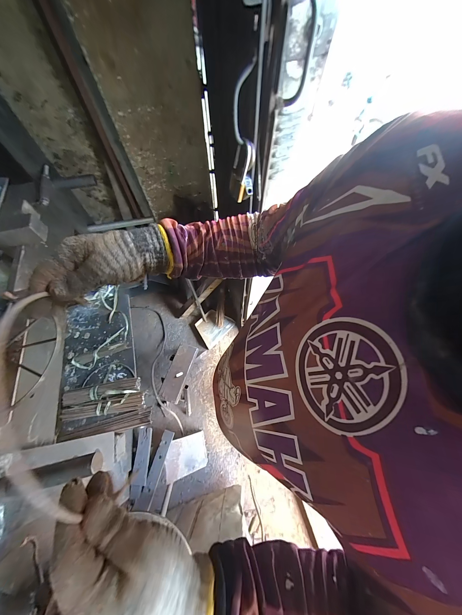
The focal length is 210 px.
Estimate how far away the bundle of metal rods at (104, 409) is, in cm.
86.9
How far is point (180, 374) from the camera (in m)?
1.04
